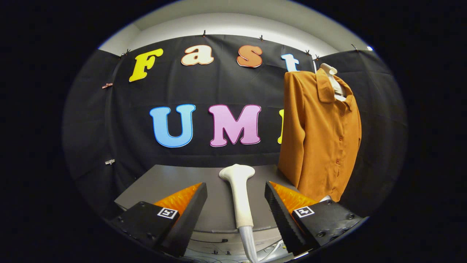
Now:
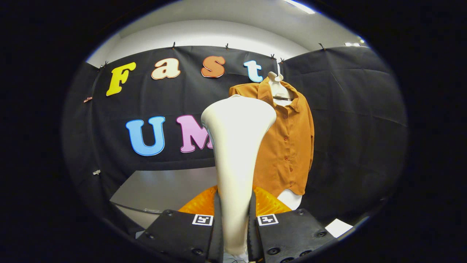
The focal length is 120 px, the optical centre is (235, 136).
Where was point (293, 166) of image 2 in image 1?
[340, 170]
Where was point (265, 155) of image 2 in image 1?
[320, 157]
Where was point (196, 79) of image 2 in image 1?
[231, 67]
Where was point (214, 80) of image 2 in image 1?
[251, 70]
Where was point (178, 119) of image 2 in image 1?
[210, 109]
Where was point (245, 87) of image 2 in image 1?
[303, 75]
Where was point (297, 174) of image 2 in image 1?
[340, 179]
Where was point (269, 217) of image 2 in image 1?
on the gripper
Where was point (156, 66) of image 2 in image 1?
[186, 52]
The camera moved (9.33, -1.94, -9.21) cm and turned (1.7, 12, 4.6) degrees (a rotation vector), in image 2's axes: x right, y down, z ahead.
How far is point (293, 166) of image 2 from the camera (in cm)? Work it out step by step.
Match in image 1: (340, 170)
Lens distortion: too large to triangulate
Depth by eye ≈ 49.0 cm
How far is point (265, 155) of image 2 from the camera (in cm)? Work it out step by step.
Match in image 1: (320, 157)
Lens distortion: too large to triangulate
Depth by eye ≈ 44.3 cm
